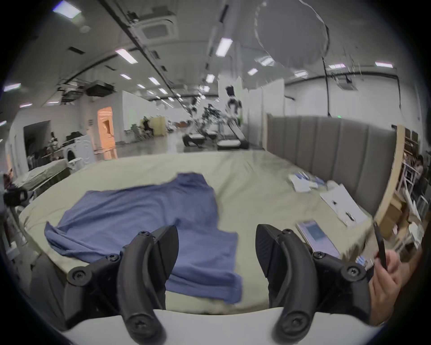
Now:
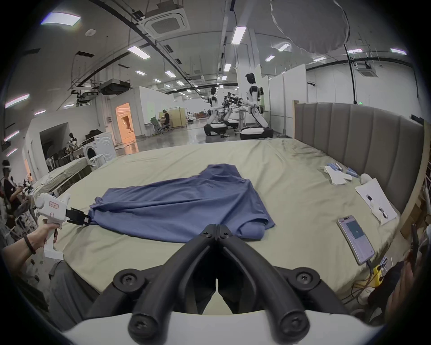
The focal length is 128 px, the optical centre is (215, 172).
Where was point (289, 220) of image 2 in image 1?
[246, 223]
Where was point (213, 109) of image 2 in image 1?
[193, 119]
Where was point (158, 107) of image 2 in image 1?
[140, 114]
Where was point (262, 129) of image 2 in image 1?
[239, 141]
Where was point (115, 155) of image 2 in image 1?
[93, 160]
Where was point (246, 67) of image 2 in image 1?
[227, 79]
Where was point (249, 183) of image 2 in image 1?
[213, 190]
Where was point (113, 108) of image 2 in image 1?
[95, 111]
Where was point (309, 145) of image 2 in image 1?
[279, 156]
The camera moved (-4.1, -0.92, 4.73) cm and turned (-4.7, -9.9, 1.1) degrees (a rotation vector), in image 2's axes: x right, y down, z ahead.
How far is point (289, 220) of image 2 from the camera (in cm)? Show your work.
In image 1: (246, 223)
Lens distortion: too large to triangulate
Depth by eye ≈ 27.6 cm
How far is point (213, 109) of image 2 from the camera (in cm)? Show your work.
In image 1: (193, 119)
Lens distortion: too large to triangulate
Depth by eye ≈ 359.4 cm
